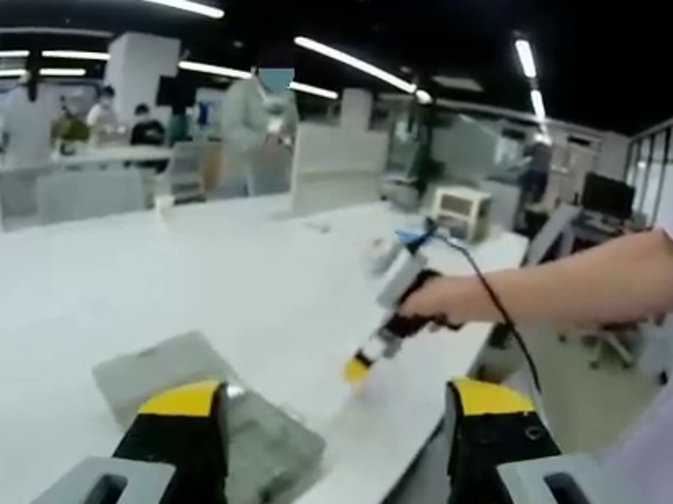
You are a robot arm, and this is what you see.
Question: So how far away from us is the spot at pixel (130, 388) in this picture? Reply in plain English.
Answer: Its depth is about 1.1 ft.

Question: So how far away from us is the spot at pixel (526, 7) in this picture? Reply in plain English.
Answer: Its depth is about 8.3 ft.

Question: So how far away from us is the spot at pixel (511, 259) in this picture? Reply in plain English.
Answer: Its depth is about 4.0 ft.

